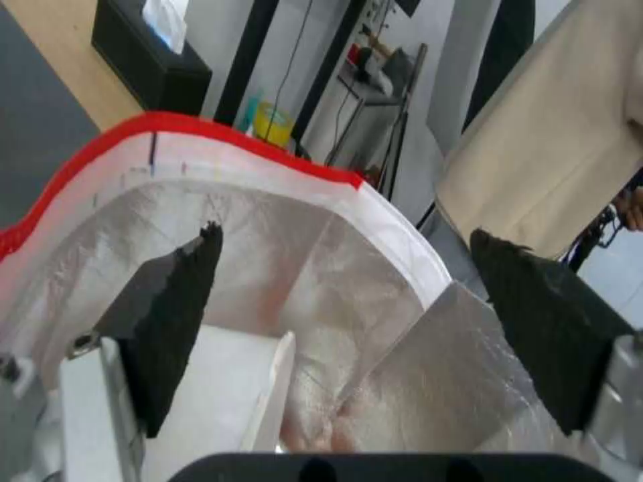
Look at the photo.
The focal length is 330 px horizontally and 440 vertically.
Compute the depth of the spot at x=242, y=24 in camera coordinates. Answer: Its depth is about 35.2 inches.
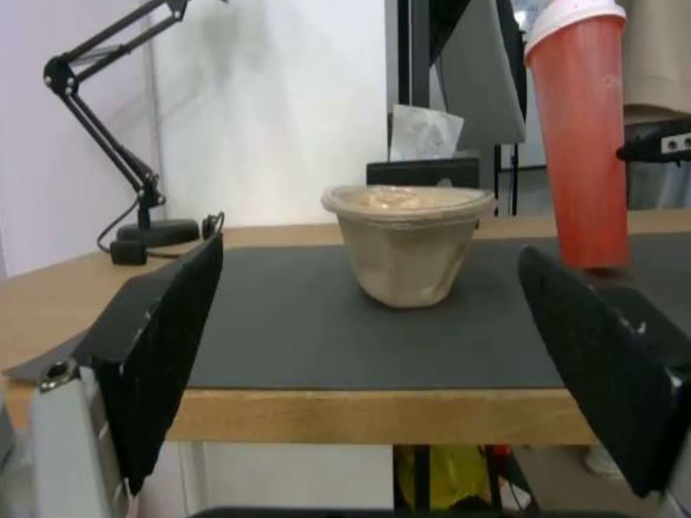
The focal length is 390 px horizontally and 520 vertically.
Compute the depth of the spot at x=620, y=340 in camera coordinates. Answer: Its depth is about 3.4 inches.
